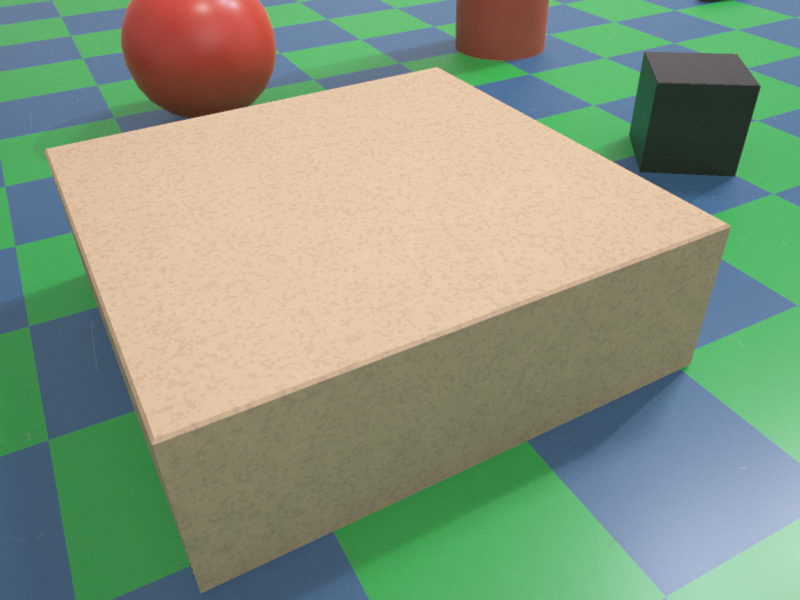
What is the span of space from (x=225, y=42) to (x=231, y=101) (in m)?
0.03

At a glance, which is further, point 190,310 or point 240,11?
point 240,11

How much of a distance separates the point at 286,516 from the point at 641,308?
0.11 m

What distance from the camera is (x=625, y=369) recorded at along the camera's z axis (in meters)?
0.20

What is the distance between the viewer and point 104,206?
208 millimetres

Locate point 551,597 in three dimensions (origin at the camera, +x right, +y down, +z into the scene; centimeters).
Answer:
(3.4, 6.7, 16.2)

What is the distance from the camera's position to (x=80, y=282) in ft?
0.88

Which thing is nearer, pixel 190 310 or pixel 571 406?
pixel 190 310

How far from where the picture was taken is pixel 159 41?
0.34 metres

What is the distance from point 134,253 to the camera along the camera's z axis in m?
0.19

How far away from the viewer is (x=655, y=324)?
200 millimetres

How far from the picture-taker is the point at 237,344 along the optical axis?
156mm

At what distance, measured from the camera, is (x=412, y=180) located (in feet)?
0.71

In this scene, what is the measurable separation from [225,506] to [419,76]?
0.649 ft

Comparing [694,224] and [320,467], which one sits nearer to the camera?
[320,467]

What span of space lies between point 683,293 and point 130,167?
6.77 inches

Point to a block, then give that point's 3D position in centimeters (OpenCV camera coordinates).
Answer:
(692, 113), at (12.7, -8.1, 31.0)

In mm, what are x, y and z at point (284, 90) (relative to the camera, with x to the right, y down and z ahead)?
(-68, -124, 424)
